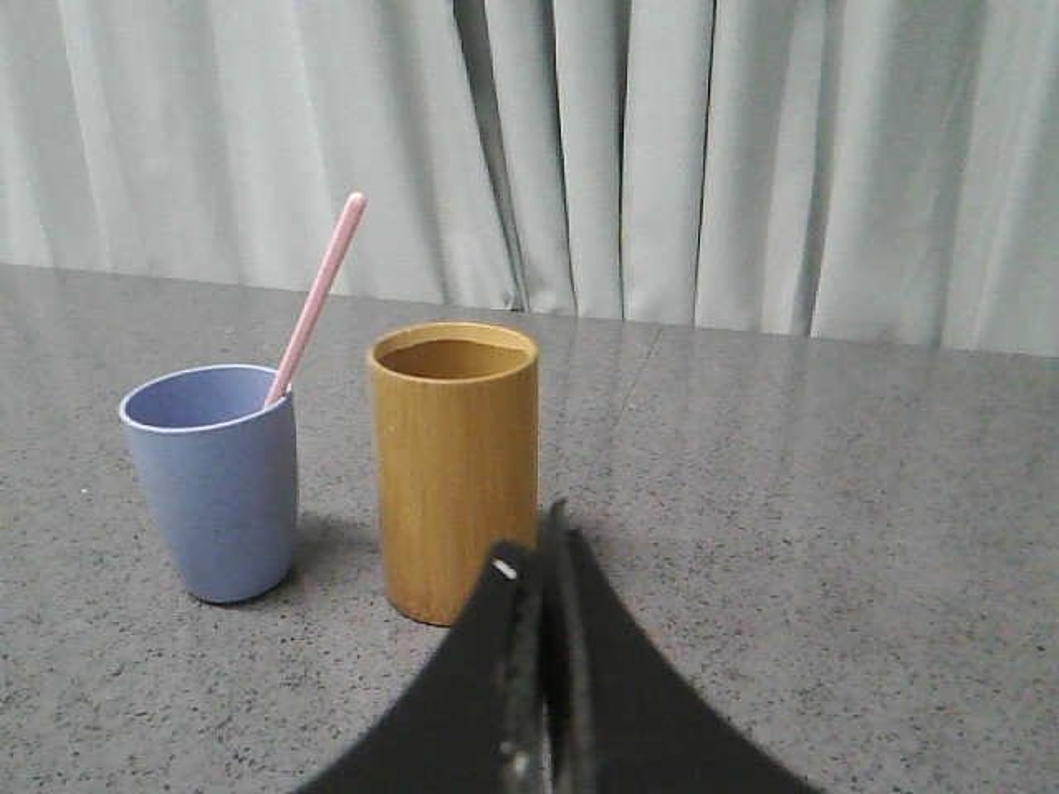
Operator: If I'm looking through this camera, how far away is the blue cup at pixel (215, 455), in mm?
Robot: Around 370 mm
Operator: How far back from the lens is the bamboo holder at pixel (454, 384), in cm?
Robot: Around 34.1 cm
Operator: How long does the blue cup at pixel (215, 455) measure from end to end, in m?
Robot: Around 0.120 m
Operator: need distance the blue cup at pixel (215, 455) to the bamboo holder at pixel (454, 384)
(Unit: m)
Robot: Around 0.118 m
